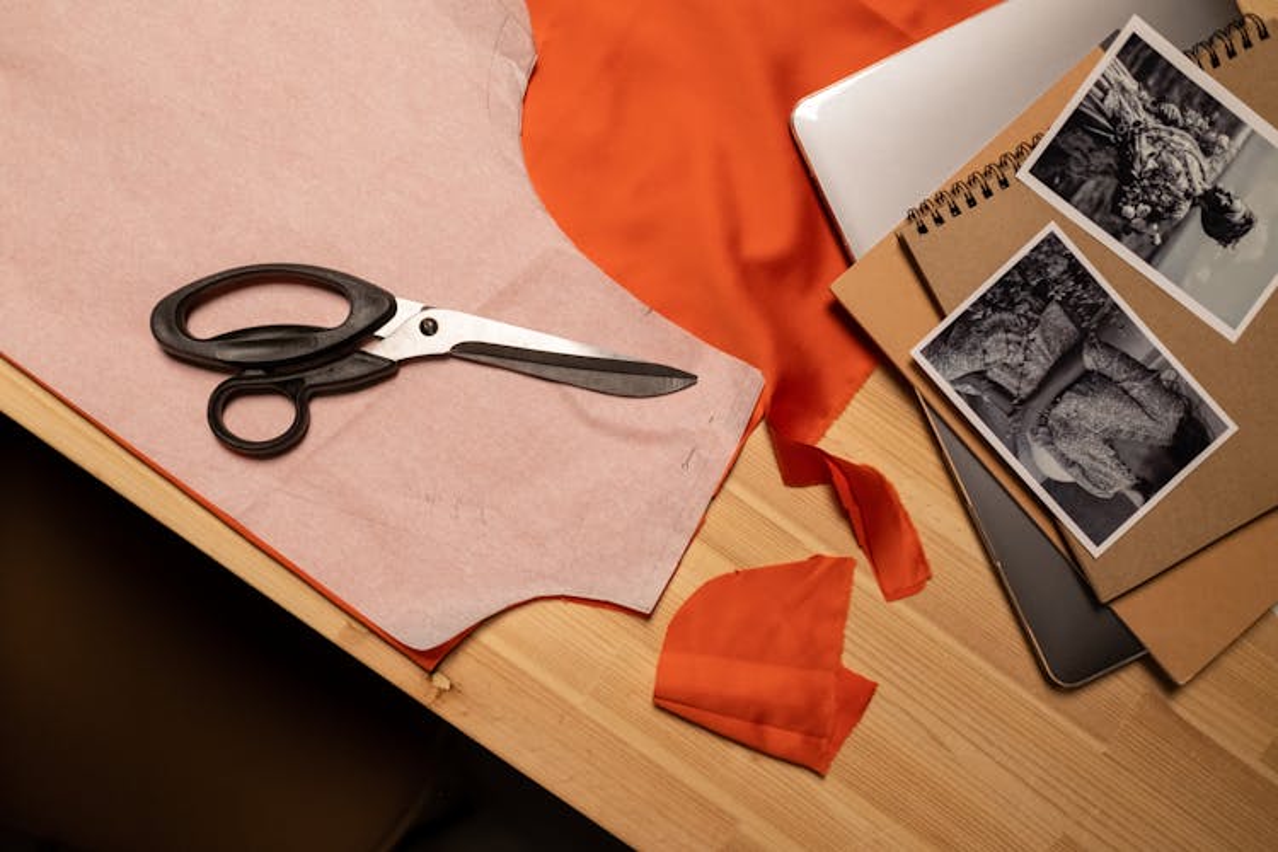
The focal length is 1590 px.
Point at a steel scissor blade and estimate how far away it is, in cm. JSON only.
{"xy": [523, 351], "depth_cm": 78.0}
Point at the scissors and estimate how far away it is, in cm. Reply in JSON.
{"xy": [372, 350], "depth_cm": 77.0}
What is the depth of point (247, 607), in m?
0.91
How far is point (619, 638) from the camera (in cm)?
77.7
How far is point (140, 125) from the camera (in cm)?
78.9
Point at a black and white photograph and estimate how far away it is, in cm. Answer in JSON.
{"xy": [1074, 391], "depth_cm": 78.8}
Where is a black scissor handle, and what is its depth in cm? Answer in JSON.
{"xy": [268, 336], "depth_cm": 75.9}
